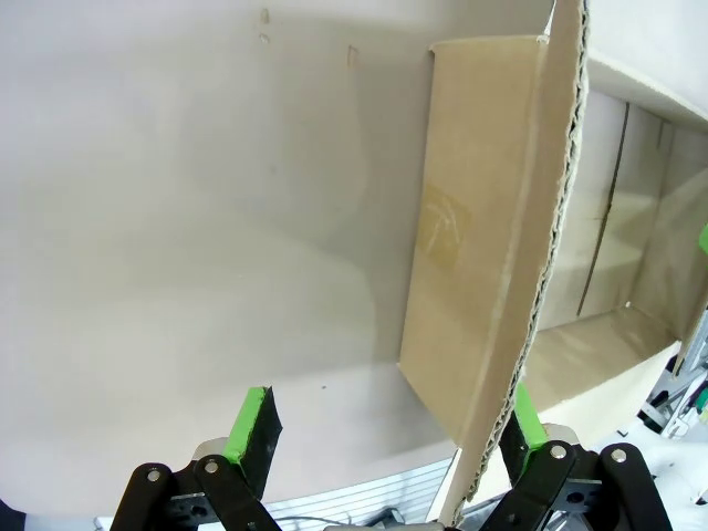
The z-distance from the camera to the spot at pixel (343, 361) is 31 cm.
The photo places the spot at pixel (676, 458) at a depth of 53 cm.
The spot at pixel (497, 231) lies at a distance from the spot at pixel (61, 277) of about 26 cm.
